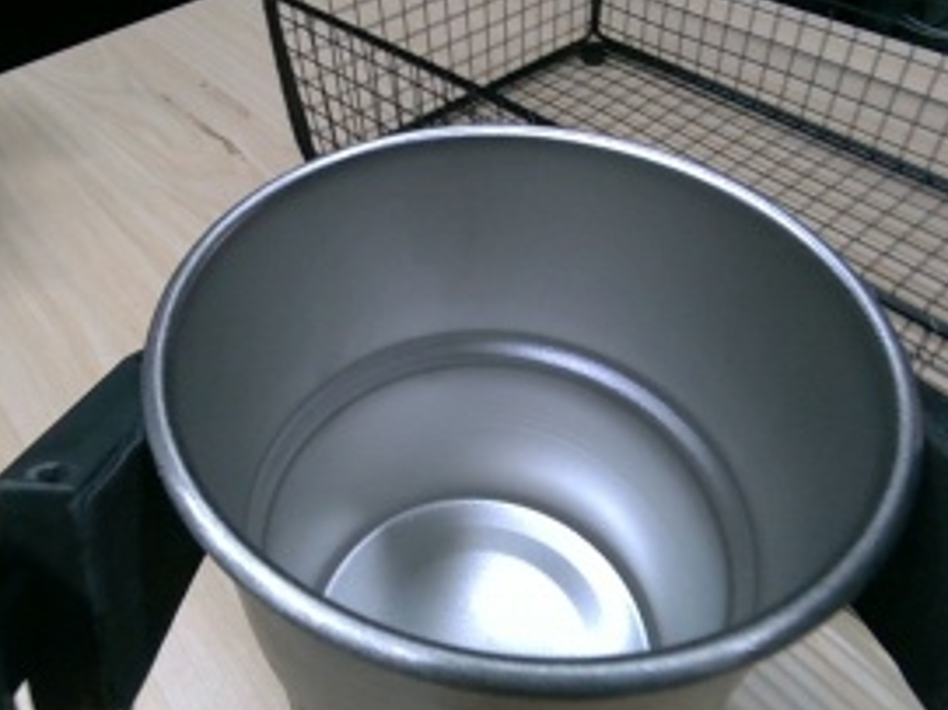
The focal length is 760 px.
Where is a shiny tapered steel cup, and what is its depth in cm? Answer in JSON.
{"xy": [533, 414], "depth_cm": 13.5}
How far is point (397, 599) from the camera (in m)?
0.129
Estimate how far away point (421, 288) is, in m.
0.122
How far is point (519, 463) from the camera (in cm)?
13.9
